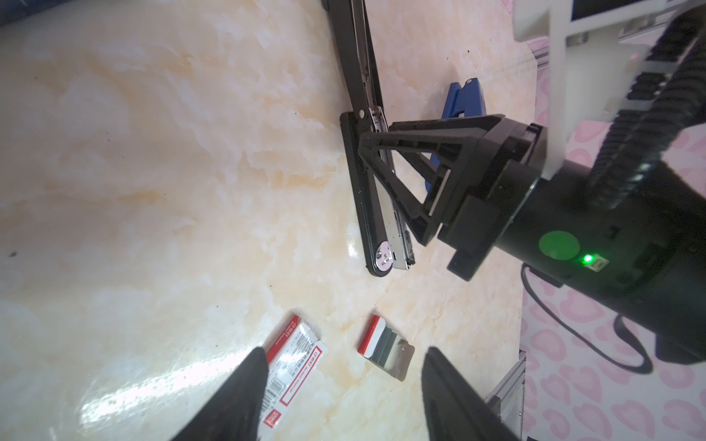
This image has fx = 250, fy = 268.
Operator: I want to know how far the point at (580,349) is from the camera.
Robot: 0.60 meters.
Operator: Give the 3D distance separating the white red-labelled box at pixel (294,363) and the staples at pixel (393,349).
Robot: 0.13 meters or so.
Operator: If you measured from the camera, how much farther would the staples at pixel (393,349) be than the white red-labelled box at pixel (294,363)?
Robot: About 0.09 meters.
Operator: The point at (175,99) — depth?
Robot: The camera is 0.14 meters from the point at (175,99).
